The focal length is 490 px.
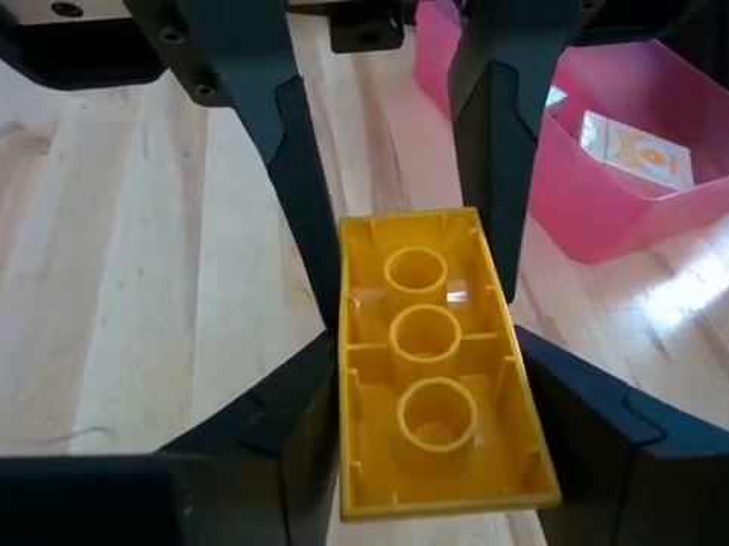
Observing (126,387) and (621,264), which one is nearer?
(126,387)

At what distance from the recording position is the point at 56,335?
23.2 cm

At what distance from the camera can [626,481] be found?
0.194 feet

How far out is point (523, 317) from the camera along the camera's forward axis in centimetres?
28.2

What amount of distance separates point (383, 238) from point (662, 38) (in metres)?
0.44

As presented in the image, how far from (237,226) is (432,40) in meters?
0.22

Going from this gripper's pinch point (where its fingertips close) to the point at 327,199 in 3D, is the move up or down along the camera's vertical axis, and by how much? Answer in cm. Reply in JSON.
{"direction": "up", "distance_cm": 3.4}

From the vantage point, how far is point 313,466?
0.07 metres

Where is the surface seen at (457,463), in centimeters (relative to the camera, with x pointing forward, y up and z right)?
(8.0, -3.1, 1.5)

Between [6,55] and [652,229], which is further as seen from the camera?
[652,229]

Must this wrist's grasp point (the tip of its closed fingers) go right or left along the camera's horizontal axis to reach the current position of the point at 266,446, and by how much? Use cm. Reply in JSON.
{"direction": "left", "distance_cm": 2.7}

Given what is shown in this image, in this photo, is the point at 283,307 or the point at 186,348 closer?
the point at 186,348

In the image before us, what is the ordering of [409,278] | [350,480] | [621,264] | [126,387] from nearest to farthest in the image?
[350,480], [409,278], [126,387], [621,264]

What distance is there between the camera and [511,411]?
8.5 centimetres

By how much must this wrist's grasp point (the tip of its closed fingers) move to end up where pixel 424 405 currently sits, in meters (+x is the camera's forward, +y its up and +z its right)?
(-0.021, -0.005, -0.004)

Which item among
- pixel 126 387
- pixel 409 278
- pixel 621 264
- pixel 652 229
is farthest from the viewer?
pixel 621 264

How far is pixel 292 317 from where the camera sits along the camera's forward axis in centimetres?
25.8

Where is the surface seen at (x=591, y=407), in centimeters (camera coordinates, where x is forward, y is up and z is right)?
(6.7, -1.9, 3.1)

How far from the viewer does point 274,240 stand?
0.29 m

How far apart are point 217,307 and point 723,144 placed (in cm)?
38.5

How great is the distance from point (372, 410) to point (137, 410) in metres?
0.16

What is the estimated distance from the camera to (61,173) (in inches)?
11.59

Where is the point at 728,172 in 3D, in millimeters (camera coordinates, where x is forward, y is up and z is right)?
(369, 78, 281)

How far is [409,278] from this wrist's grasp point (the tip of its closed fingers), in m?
0.02

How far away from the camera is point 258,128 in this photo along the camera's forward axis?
10.1 centimetres

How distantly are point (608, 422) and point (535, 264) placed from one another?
0.848ft

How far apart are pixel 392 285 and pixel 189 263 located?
19.6cm
